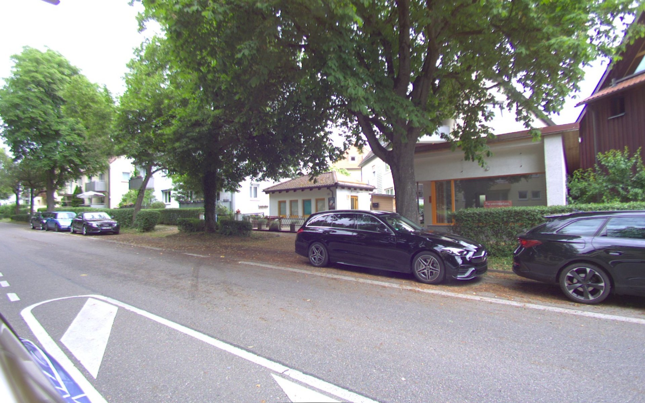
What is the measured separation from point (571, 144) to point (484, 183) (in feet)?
18.2

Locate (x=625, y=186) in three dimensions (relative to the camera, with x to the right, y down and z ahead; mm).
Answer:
(10836, -486, 11780)

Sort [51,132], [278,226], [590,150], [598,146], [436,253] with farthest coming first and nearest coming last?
[51,132] → [278,226] → [590,150] → [598,146] → [436,253]

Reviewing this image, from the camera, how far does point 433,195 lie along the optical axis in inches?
585

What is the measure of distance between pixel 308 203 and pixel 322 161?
6.43 metres

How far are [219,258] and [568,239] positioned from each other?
8.46 metres

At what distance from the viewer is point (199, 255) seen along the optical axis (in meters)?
10.8

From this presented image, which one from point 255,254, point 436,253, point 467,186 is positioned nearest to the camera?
point 436,253

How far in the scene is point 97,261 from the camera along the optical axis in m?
9.60

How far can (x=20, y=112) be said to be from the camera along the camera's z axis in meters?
30.6

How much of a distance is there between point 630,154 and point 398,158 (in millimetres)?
9401

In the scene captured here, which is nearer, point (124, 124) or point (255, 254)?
point (255, 254)

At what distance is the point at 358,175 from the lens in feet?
162

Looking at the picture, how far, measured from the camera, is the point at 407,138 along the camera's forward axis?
8635mm

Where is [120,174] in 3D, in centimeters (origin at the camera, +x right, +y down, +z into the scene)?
(-2575, -326, 4378)

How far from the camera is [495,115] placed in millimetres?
9213

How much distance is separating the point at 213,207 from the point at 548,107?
14205 millimetres

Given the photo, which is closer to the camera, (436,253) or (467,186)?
(436,253)

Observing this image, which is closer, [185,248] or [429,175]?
[185,248]

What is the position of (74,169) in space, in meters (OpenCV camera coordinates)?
(-26.37, -3.24, 36.38)

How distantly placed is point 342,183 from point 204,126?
10.5m

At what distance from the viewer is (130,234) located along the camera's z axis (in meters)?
20.8

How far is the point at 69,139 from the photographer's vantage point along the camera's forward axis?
30.1 m
